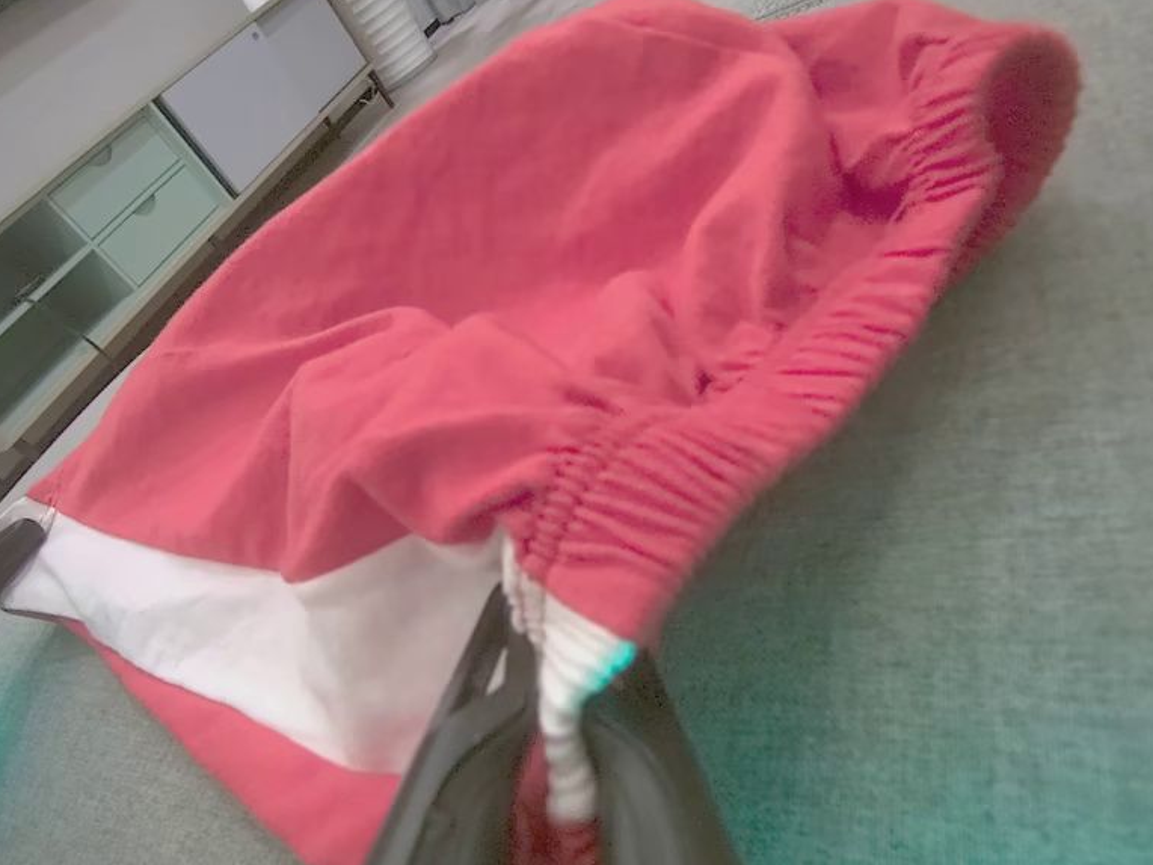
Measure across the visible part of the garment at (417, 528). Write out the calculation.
Physical size ≈ 19.1 cm
Edges: (249, 808), (728, 11)
Size in the image = sqrt((728 - 249)^2 + (808 - 11)^2) = 930 px
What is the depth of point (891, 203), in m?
0.13
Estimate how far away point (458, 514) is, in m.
0.10
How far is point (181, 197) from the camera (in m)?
2.05
